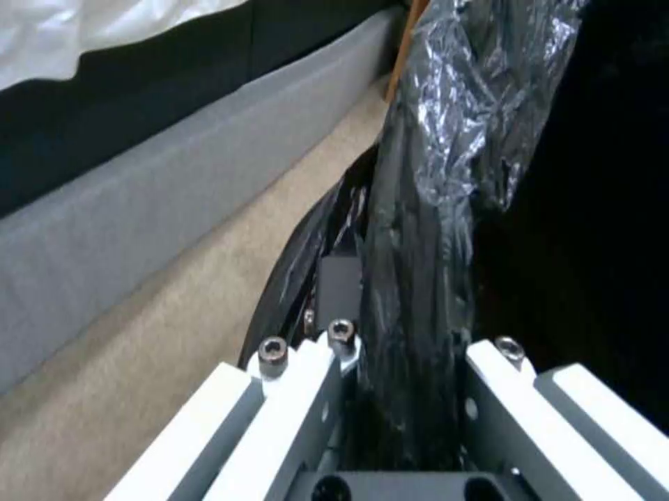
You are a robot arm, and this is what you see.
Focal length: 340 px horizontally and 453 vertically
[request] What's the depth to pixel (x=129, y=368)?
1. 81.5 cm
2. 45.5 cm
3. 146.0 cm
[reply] 2.
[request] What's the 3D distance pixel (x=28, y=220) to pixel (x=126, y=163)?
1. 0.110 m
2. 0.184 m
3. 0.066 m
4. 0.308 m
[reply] 1.
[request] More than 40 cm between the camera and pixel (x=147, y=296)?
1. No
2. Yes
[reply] 2.
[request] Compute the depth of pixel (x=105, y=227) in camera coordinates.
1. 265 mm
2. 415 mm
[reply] 2.
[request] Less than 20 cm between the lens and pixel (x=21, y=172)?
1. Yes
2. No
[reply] 2.
